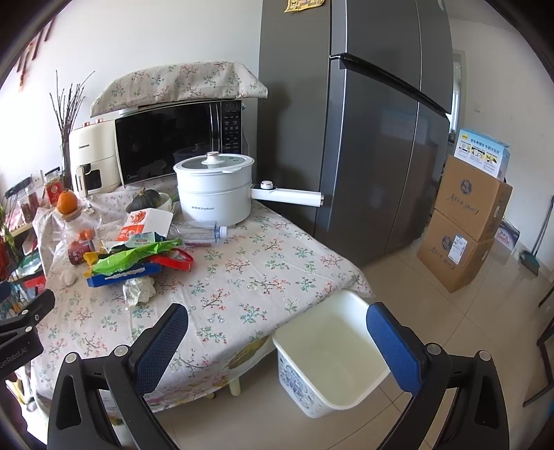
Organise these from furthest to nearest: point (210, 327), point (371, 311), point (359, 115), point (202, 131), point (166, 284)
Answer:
point (202, 131), point (359, 115), point (166, 284), point (210, 327), point (371, 311)

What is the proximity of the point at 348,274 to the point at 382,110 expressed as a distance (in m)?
0.515

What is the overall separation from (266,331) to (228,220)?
339mm

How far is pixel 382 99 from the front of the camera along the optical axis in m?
0.490

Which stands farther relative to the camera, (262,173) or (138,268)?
(262,173)

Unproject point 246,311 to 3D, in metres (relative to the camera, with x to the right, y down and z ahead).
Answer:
(-0.058, 0.120, 0.362)

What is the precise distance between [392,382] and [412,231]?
0.832m

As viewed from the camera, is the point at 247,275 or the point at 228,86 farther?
the point at 228,86

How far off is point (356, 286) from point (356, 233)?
32.4 cm

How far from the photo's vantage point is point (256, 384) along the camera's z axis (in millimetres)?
506

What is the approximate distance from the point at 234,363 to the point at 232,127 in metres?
0.705

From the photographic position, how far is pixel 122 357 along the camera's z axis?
57 mm

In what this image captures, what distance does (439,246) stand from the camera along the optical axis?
86.3 cm

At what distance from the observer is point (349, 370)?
0.485 metres

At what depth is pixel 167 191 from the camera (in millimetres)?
692

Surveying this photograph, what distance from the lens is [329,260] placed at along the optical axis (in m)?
0.493

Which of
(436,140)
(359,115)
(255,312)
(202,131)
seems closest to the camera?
(255,312)

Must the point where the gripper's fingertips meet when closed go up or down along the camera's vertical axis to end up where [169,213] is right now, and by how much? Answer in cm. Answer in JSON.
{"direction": "up", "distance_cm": 11.7}

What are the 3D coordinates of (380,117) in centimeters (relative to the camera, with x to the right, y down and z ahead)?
(31.8, -39.2, 52.6)

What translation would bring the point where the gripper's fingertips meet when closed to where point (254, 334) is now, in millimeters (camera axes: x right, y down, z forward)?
(-41, 112, 197)

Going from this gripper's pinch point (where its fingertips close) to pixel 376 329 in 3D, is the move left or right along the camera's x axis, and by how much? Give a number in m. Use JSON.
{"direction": "right", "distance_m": 0.048}

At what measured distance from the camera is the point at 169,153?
61.1cm

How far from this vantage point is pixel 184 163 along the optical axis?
0.555m

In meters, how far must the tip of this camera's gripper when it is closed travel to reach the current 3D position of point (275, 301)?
0.264

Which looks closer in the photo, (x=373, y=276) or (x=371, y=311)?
(x=371, y=311)

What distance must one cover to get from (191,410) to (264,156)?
3.478ft

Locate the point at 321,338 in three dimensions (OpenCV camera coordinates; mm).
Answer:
(115, 252, 522)
